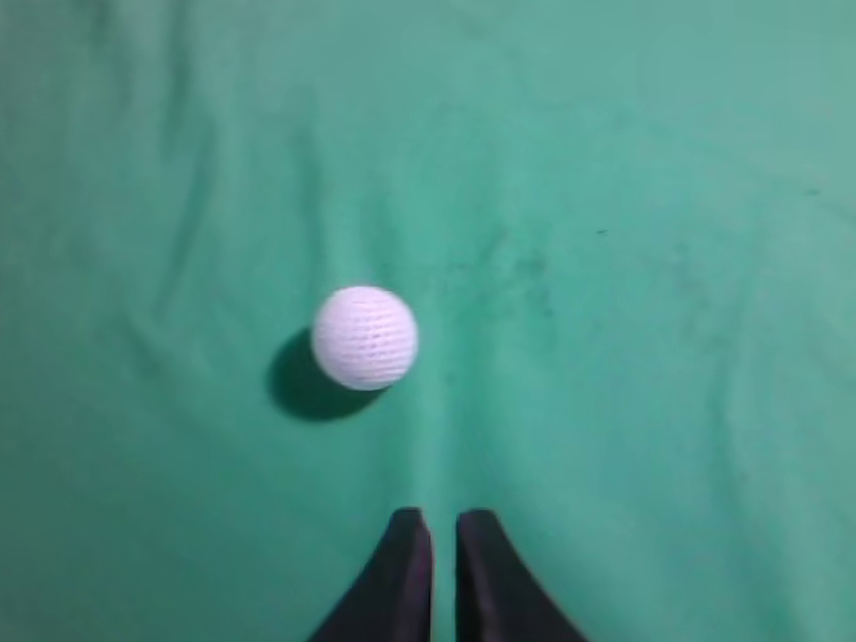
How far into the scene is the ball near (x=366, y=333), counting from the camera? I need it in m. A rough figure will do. About 0.27 m.
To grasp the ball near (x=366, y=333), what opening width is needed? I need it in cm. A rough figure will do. About 4 cm.
